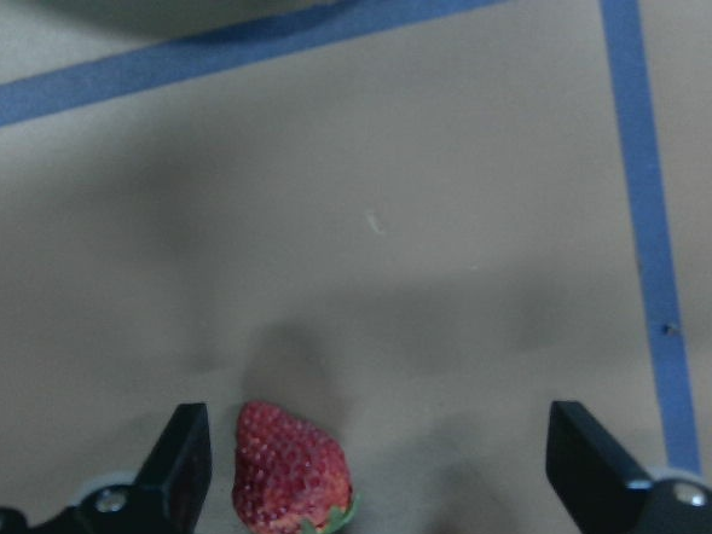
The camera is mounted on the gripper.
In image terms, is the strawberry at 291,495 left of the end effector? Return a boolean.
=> True
